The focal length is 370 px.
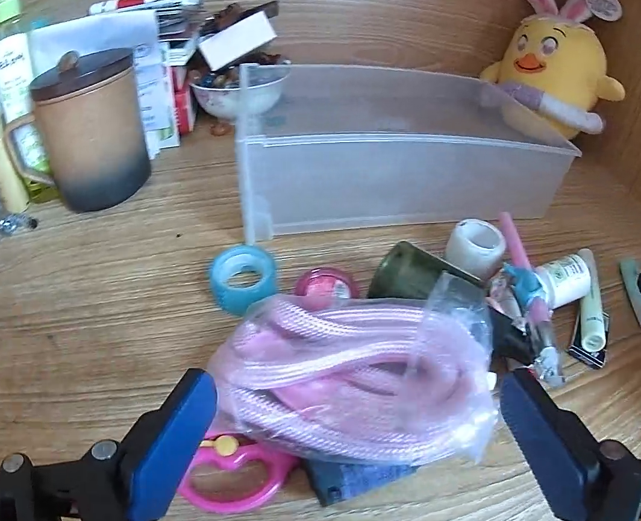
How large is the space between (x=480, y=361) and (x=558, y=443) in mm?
65

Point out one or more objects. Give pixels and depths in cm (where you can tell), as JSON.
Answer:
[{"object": "dark green bottle", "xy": [407, 269], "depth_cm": 18.1}, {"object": "blue tape roll", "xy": [243, 279]}, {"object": "clear plastic bin", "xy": [389, 141]}, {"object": "lidded mug", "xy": [88, 129], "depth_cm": 21.6}, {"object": "bowl", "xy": [234, 94]}]

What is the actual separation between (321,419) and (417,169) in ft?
0.551

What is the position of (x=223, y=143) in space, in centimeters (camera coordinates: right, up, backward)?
(-9.7, 11.5, -34.5)

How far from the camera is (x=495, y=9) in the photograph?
1.268 ft

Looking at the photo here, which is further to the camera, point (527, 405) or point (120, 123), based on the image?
point (120, 123)

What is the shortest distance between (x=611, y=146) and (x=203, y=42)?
1.696ft

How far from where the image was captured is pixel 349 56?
1.365ft

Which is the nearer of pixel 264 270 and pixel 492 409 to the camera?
pixel 492 409

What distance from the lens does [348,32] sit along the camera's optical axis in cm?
39.4

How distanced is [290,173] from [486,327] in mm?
138

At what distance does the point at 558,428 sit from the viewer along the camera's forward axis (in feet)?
0.220

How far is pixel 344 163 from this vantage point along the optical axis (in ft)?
0.709

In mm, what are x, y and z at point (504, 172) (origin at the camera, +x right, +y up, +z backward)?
(133, 66, -241)

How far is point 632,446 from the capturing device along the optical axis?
0.137 metres

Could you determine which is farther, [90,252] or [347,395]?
[90,252]

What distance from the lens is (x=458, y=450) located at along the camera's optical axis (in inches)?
4.01

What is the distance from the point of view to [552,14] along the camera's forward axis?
33.3 centimetres
